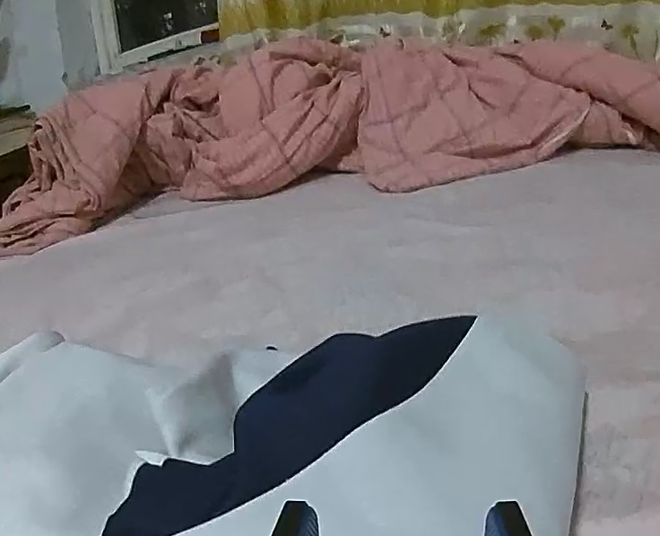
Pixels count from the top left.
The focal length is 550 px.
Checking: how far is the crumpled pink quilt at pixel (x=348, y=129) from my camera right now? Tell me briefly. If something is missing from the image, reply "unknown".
The crumpled pink quilt at pixel (x=348, y=129) has a depth from the camera of 105.0 centimetres.
